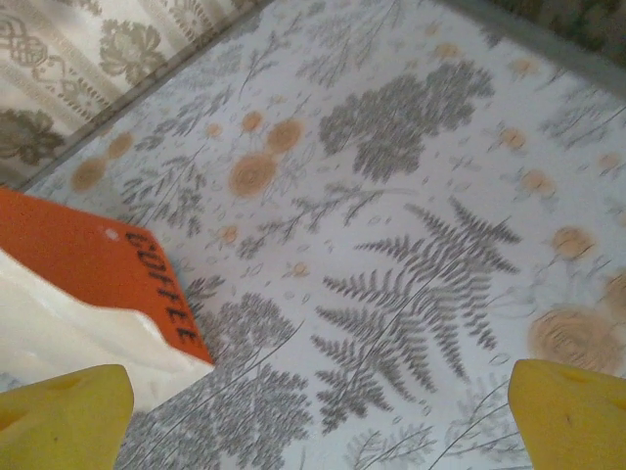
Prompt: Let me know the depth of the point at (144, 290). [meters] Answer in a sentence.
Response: The point at (144, 290) has a depth from the camera of 0.230 m.

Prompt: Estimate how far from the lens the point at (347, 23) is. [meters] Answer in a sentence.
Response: Relative to the camera, the point at (347, 23) sits at a depth of 0.344 m.

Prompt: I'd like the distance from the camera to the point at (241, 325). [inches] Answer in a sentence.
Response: In this image, the depth of the point at (241, 325) is roughly 10.0 in.

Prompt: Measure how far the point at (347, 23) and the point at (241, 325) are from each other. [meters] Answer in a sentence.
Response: The estimated distance from the point at (241, 325) to the point at (347, 23) is 0.279 m.

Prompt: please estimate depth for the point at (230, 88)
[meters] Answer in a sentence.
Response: The distance between the lens and the point at (230, 88) is 0.356 m.

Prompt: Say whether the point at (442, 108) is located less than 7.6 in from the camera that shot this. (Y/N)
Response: N

